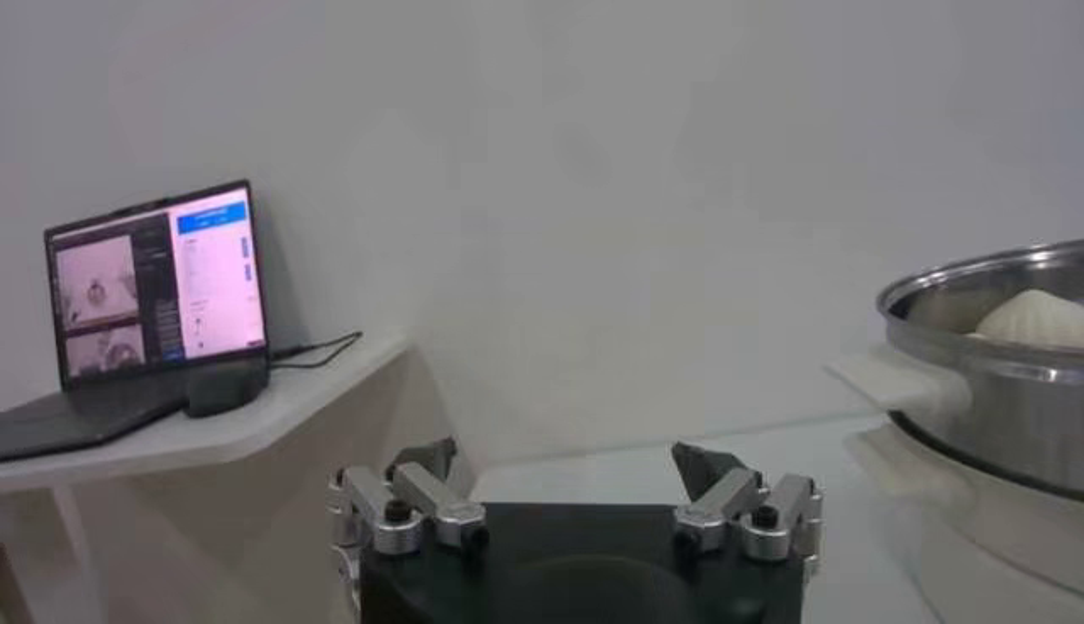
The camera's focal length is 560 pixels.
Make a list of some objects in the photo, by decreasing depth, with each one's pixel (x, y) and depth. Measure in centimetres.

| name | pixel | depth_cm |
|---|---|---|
| black laptop | [144, 295] | 77.7 |
| metal steamer pot | [986, 434] | 28.5 |

